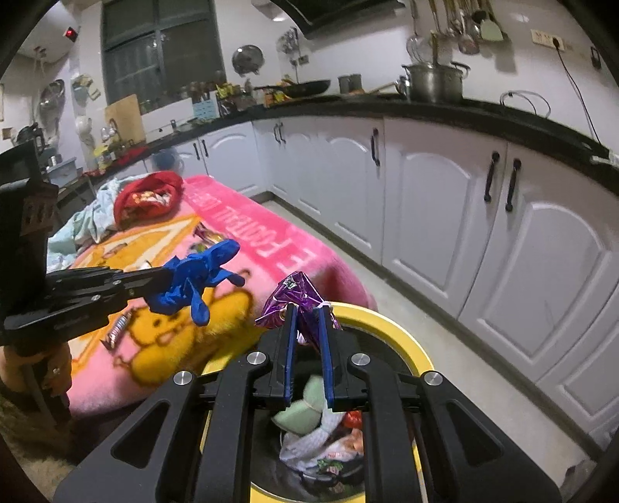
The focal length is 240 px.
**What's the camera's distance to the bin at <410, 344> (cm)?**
Maybe 24.4 centimeters.

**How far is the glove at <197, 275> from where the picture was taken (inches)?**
6.6 inches.

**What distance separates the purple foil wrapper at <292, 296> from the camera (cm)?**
About 14.9 centimeters.

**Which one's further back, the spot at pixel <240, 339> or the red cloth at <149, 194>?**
It would be the red cloth at <149, 194>.

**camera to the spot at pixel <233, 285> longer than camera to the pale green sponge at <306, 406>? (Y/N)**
N.

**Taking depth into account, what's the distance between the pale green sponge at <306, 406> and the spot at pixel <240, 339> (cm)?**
They're about 19.7 centimeters apart.

